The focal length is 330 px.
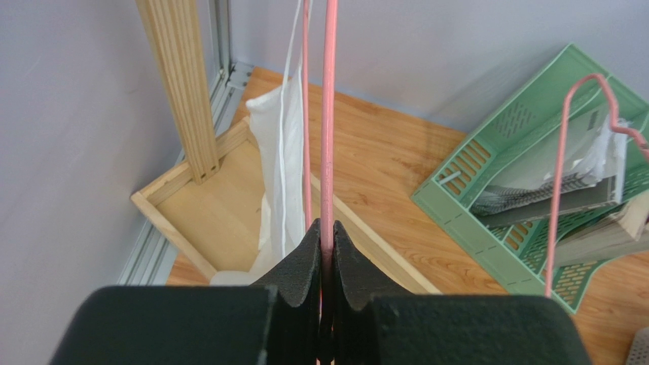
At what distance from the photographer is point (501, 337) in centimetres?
3.1

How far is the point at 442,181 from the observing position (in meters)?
0.69

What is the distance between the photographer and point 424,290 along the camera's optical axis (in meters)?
0.54

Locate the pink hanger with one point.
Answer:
(329, 114)

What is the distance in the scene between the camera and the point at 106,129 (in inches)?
15.12

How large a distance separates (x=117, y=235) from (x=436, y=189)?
0.53m

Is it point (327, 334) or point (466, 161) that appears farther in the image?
point (466, 161)

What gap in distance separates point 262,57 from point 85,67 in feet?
1.41

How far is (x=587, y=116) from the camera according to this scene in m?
0.55

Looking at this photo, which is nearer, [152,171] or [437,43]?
[152,171]

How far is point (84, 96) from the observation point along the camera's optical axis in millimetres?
330

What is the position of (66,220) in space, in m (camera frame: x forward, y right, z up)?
(0.358, -0.290, -0.038)

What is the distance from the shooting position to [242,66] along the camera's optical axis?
727mm

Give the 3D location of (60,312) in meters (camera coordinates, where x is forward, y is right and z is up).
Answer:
(0.396, -0.327, -0.154)

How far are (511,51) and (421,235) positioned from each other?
373 mm

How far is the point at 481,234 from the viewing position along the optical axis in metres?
0.58

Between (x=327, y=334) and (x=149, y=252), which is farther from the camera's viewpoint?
(x=149, y=252)

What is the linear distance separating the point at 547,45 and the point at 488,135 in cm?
22.5
